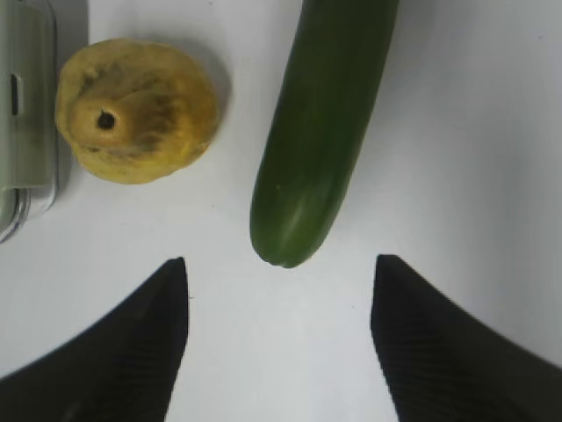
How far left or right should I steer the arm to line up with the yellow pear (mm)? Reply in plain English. Should be 51 millimeters left.
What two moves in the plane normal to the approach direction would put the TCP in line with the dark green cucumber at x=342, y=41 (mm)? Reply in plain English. Jog 29 millimeters right and 57 millimeters up.
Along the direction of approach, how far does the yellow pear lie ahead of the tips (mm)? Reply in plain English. 61 millimeters in the pointing direction.
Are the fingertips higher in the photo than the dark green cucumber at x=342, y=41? No.
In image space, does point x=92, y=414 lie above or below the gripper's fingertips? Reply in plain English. Point x=92, y=414 appears below the gripper's fingertips in the image.
